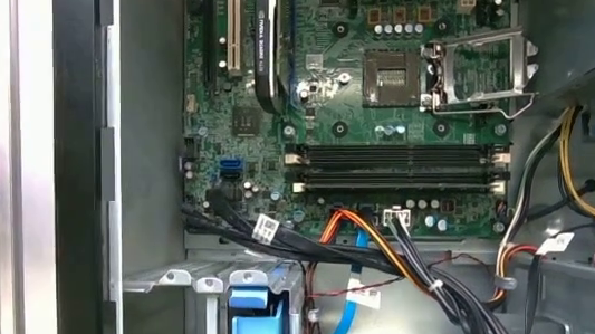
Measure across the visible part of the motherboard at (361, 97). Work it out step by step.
Physical span ≈ 21.4 cm
Opposite edges: (186, 97), (479, 98)
Apparent span = √((479 - 186)² + (98 - 97)²) = 293 px
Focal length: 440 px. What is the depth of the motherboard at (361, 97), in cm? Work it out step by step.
Distance = focal length × physical span / apparent span = 440 × 21.4 / 293 = 32.1 cm
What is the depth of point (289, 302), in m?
0.22
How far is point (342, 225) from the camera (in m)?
0.31
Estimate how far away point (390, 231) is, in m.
0.31
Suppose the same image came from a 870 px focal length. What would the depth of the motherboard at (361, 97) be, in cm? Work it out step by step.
Distance = focal length × physical span / apparent span = 870 × 21.4 / 293 = 63.5 cm
